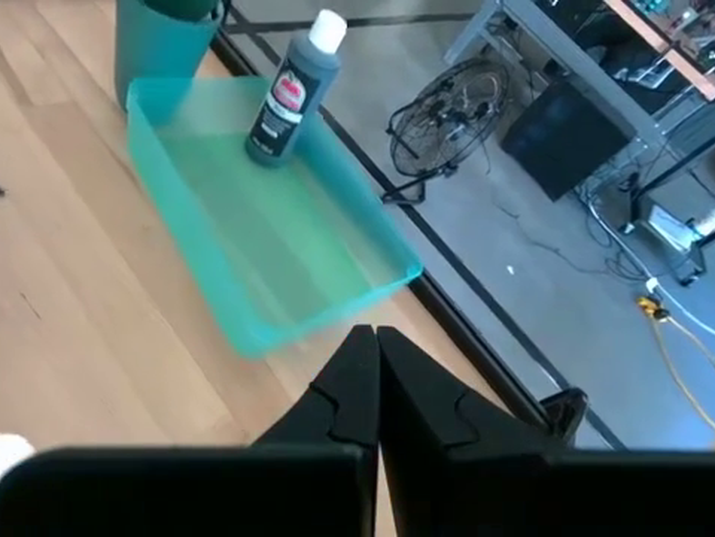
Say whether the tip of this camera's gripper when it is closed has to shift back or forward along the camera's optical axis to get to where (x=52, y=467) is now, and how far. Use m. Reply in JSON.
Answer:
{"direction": "back", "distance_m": 0.077}

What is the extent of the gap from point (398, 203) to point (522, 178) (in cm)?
104.0

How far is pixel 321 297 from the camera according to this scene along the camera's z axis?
45.6cm

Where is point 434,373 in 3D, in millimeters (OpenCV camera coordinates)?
(13, 17, 81)

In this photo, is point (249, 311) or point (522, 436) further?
point (249, 311)

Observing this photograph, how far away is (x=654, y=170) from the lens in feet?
10.175

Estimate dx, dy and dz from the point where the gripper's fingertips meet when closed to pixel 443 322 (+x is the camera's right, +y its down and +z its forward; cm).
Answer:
(8.4, 3.9, 40.5)

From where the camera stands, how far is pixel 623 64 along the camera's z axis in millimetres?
2755

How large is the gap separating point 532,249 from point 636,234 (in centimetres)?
104.0

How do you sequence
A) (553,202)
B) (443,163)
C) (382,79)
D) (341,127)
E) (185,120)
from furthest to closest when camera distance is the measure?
1. (553,202)
2. (382,79)
3. (341,127)
4. (443,163)
5. (185,120)

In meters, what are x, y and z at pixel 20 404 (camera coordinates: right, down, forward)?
(-0.210, 0.085, 0.289)

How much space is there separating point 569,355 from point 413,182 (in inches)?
38.10

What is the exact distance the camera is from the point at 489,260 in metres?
2.110

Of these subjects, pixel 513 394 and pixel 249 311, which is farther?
pixel 513 394

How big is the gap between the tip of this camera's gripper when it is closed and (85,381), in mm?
285

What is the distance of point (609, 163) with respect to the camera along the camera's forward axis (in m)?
2.606

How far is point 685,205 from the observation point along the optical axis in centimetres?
337.4

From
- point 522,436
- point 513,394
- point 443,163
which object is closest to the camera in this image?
point 522,436

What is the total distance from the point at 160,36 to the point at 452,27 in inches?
139.02

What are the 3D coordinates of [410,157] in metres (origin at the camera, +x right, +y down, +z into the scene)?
(0.219, -0.466, 2.038)

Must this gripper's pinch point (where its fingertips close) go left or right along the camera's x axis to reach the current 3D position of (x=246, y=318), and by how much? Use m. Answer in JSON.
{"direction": "left", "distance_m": 0.086}

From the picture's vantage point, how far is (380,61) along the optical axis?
2.612 meters

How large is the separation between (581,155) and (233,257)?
2.568 m

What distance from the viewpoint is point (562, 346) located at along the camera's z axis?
2.047 m

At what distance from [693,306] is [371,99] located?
7.208 ft

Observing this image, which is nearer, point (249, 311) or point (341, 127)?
point (249, 311)

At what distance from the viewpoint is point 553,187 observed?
271.0 cm
